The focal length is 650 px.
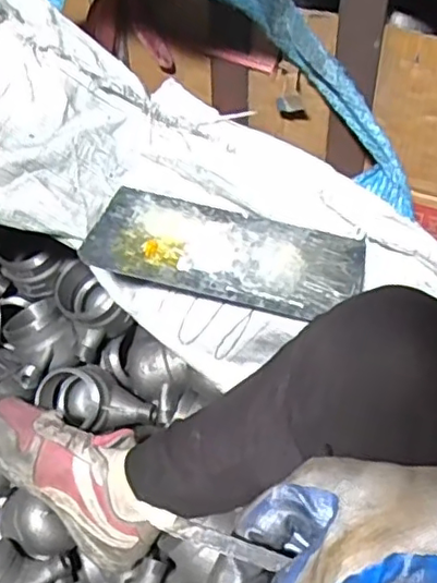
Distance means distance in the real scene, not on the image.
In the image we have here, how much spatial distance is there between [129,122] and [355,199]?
22.1 cm

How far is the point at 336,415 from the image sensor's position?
445 mm

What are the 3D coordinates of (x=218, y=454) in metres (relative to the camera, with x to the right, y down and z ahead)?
(0.000, 0.137, 0.543)

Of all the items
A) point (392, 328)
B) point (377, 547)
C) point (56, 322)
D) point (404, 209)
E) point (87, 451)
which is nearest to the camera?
point (377, 547)

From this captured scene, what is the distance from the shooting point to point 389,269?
1.986 feet

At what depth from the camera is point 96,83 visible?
0.594m

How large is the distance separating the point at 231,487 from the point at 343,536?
0.282m

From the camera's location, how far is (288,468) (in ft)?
1.588

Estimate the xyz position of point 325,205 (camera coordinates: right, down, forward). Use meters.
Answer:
(0.097, -0.078, 0.596)

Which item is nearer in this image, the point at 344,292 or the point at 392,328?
the point at 392,328

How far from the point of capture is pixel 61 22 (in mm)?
565

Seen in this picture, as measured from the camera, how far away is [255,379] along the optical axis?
56.2 centimetres

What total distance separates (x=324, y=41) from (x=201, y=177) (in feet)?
0.530

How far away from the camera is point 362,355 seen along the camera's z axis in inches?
17.38

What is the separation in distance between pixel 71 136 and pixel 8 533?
421 mm

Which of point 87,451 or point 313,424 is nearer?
point 313,424

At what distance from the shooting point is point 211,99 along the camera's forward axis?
2.231 feet

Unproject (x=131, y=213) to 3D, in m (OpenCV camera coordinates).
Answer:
(-0.079, -0.071, 0.598)

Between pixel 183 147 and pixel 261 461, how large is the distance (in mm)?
292

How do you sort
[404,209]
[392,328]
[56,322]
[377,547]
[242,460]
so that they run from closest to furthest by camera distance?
[377,547] → [392,328] → [242,460] → [404,209] → [56,322]

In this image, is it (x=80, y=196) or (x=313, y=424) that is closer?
(x=313, y=424)

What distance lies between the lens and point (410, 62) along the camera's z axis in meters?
0.559

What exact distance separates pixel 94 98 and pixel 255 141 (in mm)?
150
